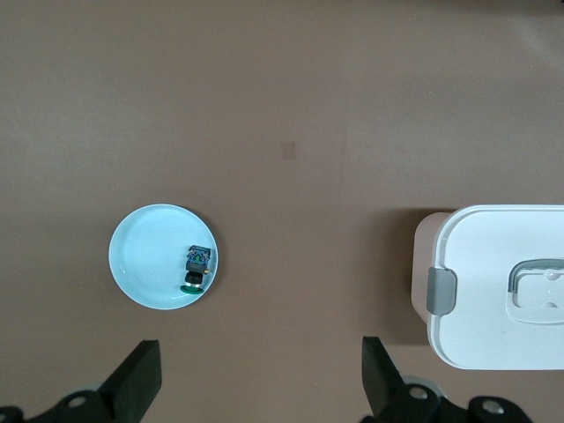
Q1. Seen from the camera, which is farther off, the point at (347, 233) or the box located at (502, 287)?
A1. the point at (347, 233)

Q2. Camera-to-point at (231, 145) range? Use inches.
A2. roughly 23.0 inches

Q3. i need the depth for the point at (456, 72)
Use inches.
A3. roughly 23.0 inches

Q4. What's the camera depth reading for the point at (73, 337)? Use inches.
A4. roughly 24.0 inches

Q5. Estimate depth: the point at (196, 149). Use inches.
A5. roughly 22.9 inches

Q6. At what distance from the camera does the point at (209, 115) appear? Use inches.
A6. roughly 22.7 inches

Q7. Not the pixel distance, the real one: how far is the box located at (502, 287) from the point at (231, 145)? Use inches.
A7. roughly 18.2 inches

